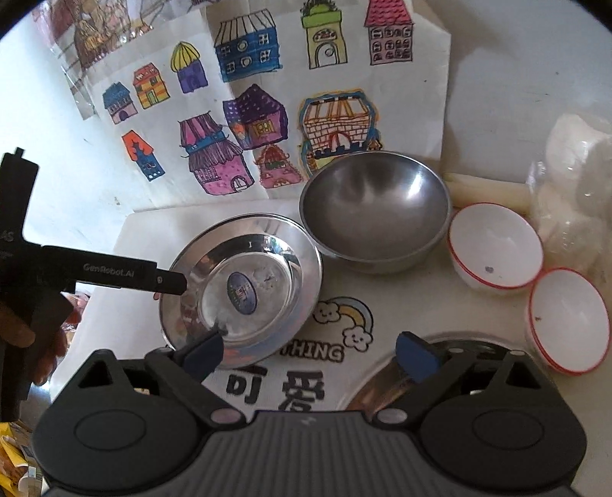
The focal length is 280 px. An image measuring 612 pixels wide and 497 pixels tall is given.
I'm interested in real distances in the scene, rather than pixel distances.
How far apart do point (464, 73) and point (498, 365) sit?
0.225m

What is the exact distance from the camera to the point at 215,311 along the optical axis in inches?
9.95

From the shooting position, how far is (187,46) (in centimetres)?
17.7

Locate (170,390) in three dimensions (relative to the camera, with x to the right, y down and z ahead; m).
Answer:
(-0.037, 0.032, 0.063)

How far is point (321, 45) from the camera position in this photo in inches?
6.94

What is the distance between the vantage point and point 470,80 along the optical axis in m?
0.174

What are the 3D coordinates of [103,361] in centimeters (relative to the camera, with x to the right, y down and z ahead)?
(-6.4, 2.9, 6.8)

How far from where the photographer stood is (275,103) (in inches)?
9.00

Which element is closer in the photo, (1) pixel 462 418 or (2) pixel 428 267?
(1) pixel 462 418

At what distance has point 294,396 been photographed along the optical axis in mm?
196

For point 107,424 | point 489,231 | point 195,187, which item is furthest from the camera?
point 195,187

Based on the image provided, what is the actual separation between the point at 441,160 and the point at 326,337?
20.1 cm

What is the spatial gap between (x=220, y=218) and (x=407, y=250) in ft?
0.715

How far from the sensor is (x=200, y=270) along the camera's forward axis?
27.1 centimetres

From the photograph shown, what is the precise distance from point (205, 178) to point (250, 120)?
10.7cm

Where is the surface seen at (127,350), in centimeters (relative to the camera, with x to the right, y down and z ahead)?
(-19.3, 8.8, 24.7)

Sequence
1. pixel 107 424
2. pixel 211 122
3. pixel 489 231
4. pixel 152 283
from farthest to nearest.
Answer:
1. pixel 211 122
2. pixel 489 231
3. pixel 152 283
4. pixel 107 424

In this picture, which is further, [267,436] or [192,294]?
[192,294]

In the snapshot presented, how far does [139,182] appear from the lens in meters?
0.332

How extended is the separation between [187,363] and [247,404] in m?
0.132

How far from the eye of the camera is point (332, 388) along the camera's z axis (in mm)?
194

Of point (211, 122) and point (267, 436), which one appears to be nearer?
point (267, 436)

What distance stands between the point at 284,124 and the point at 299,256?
127 mm
